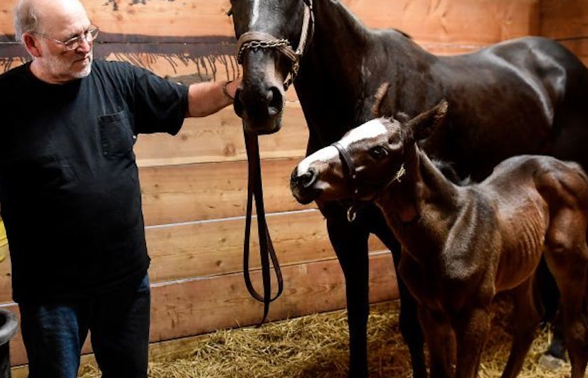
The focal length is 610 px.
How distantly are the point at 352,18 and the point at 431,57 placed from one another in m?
0.56

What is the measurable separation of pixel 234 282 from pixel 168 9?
1.48 meters

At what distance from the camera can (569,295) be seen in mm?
2349

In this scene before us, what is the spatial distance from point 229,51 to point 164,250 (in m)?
1.10

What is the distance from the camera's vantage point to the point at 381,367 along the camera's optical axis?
3.10 m

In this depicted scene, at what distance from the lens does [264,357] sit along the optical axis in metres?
3.19

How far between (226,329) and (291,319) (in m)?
0.39

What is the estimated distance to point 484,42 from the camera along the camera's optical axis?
392 centimetres

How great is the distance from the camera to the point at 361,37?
7.96 feet

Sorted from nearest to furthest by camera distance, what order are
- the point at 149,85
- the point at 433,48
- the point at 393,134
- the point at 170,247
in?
the point at 393,134
the point at 149,85
the point at 170,247
the point at 433,48

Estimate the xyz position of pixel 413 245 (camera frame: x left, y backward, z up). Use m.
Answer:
(-0.38, -1.92, -0.18)

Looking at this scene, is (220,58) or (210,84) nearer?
(210,84)

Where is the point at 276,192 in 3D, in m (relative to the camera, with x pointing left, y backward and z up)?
(0.10, -3.40, -0.02)

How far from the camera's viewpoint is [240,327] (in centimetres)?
339

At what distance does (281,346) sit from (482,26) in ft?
7.76

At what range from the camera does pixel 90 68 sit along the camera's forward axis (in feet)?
6.31

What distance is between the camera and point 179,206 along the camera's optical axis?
3.15 meters

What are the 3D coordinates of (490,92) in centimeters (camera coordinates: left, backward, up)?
(-93, -288, 46)

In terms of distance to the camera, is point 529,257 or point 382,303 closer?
point 529,257

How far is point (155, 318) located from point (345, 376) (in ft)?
3.36

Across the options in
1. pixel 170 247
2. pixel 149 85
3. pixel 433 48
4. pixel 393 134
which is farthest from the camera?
pixel 433 48

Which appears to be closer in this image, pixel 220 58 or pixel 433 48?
pixel 220 58

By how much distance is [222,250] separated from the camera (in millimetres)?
3279
